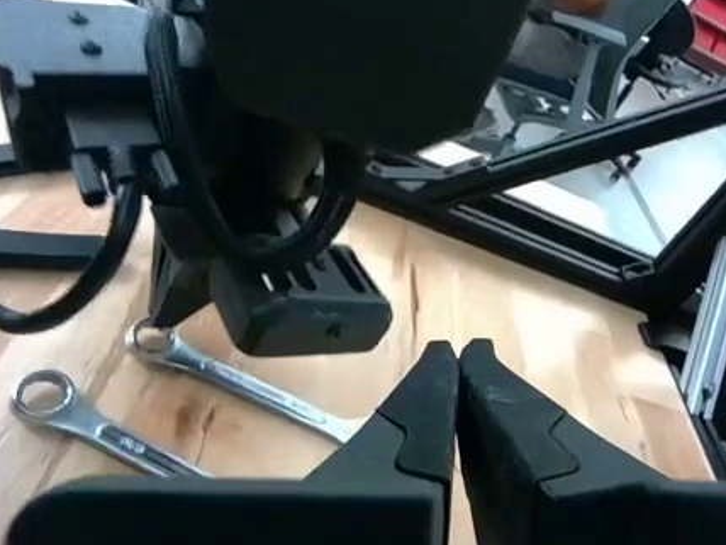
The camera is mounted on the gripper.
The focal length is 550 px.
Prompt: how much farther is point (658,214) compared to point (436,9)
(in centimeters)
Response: 253.0 centimeters

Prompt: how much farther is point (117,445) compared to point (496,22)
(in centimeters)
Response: 12.3 centimeters

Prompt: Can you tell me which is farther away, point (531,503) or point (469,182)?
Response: Point (469,182)

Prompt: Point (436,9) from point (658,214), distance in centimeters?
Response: 293.7 centimeters

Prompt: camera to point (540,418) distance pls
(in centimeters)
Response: 7.1 centimeters

